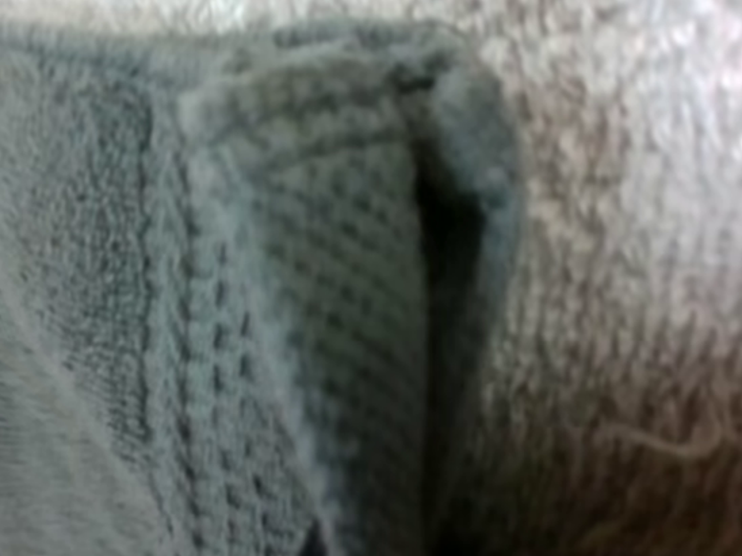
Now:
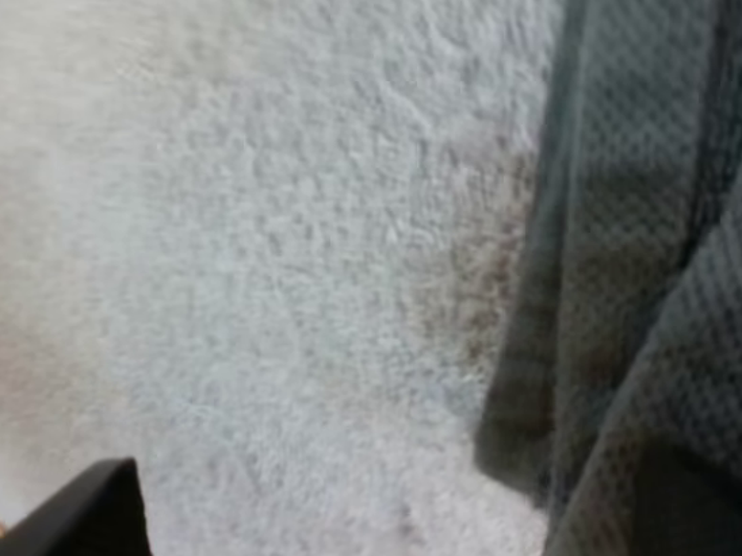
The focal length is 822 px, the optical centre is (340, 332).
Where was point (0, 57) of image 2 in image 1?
out of view
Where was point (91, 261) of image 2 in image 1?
out of view
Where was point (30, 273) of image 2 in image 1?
out of view
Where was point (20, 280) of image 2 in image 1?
out of view
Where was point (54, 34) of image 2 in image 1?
out of view
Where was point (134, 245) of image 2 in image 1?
out of view
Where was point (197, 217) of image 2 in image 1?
out of view
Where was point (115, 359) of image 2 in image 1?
out of view
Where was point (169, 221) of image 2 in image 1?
out of view
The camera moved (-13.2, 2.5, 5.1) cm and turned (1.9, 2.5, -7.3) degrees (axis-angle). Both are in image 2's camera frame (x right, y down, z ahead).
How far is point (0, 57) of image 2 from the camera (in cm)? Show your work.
Same point in image 1: out of view, so can't triangulate
Depth by eye ≈ 25.6 cm
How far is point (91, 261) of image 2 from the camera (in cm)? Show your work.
Same point in image 1: out of view, so can't triangulate
Depth by eye ≈ 25.0 cm
